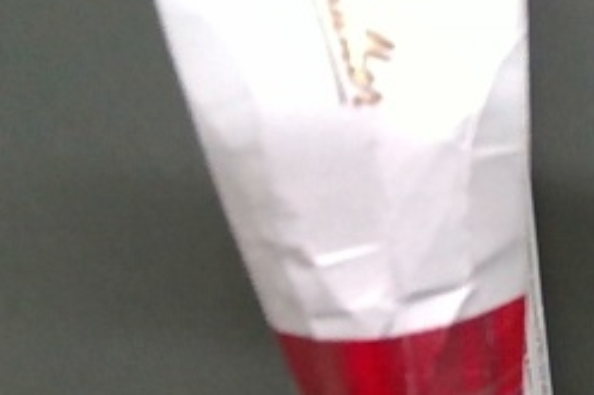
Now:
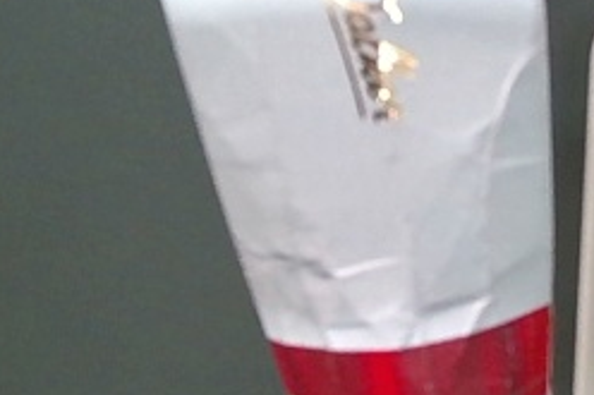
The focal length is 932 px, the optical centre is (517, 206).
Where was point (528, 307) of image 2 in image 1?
moved
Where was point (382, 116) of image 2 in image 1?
moved
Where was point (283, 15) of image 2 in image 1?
moved
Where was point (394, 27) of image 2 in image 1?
moved
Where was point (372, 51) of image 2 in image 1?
moved
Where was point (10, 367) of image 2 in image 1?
out of view
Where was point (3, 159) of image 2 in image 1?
out of view
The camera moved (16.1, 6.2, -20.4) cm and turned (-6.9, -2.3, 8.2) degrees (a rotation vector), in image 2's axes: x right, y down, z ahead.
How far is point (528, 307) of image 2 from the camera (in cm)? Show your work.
In image 1: it moved, so can't triangulate
Depth ≈ 10.0 cm
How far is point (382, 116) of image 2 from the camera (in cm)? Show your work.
In image 1: it moved, so can't triangulate
Depth ≈ 9.0 cm
